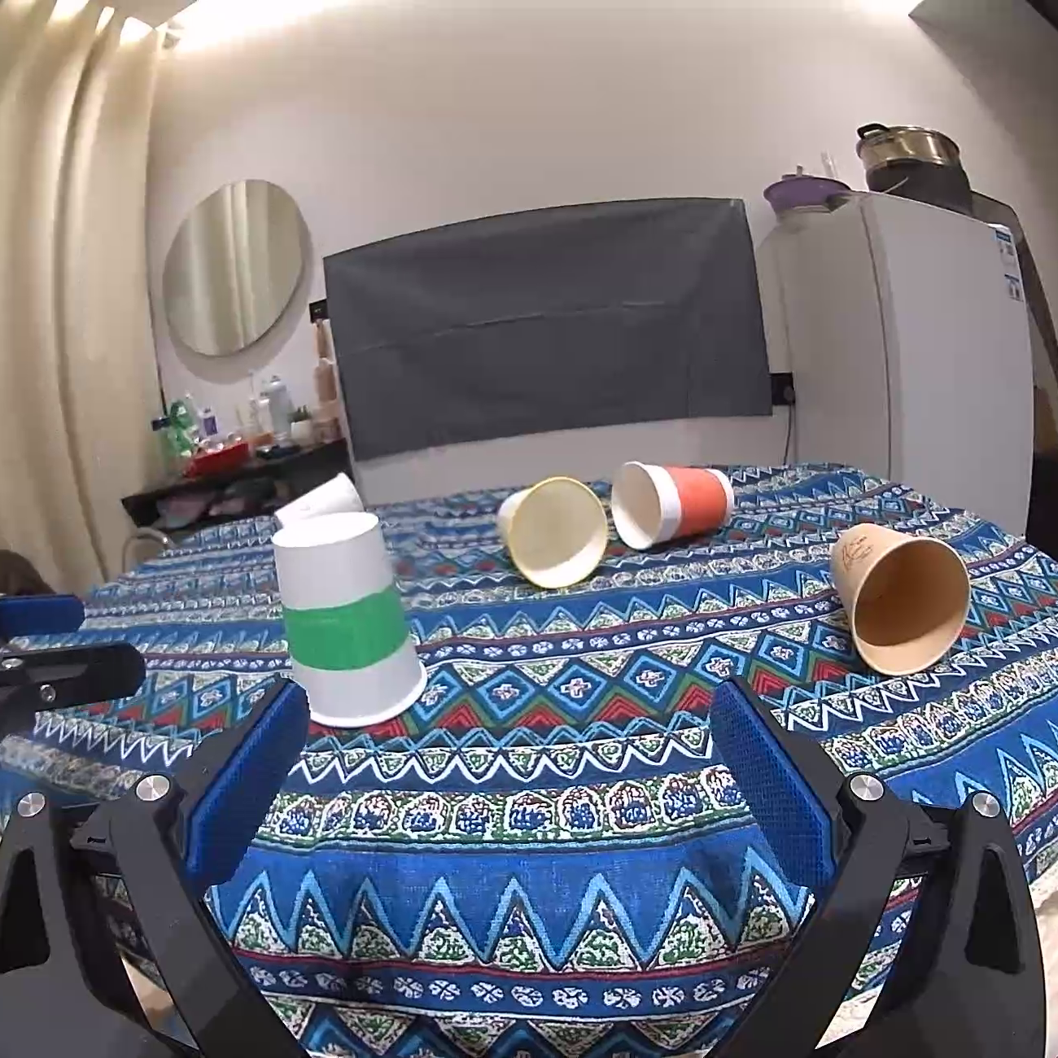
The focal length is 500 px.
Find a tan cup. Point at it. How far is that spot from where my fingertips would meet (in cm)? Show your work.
Where the fingertips would meet: pixel (507, 680), depth ~ 12.9 cm
Tan cup: pixel (552, 526), depth ~ 35.8 cm
Forward = object depth - fingertip depth = 35.8 - 12.9 = 22.9 cm
Right of the fingertips ~ 3.4 cm
Down from the fingertips ~ -4.7 cm
Straight-line distance = sqrt(forward**2 + right**2 + down**2) = sqrt(22.9**2 + 3.4**2 + (-4.7)**2) = 23.6 cm
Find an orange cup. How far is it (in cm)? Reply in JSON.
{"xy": [656, 504], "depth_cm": 38.3}
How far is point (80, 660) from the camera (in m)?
0.107
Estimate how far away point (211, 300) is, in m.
1.249
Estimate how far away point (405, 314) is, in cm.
122.0
